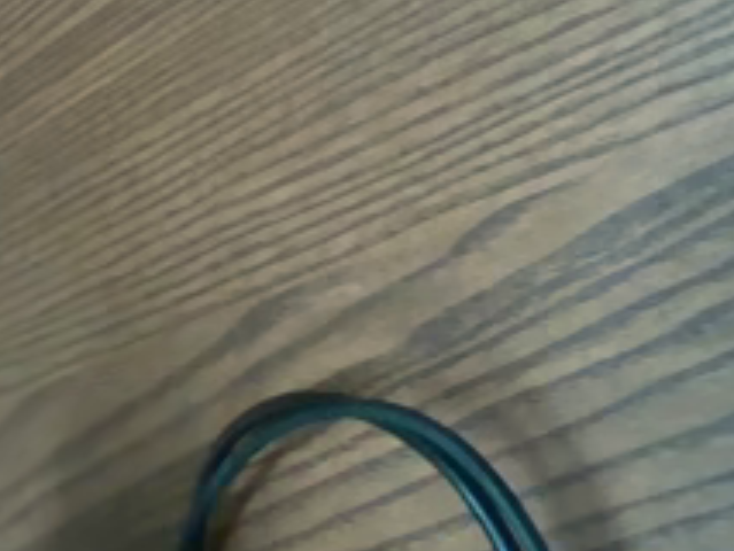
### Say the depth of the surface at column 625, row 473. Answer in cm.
23.1

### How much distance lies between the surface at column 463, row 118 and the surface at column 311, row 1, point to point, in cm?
5.2

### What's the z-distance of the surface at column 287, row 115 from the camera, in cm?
27.7

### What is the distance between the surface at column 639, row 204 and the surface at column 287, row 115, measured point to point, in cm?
9.5

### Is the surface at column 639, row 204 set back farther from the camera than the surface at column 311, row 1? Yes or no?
no

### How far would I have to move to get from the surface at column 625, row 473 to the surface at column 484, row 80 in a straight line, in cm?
8.9

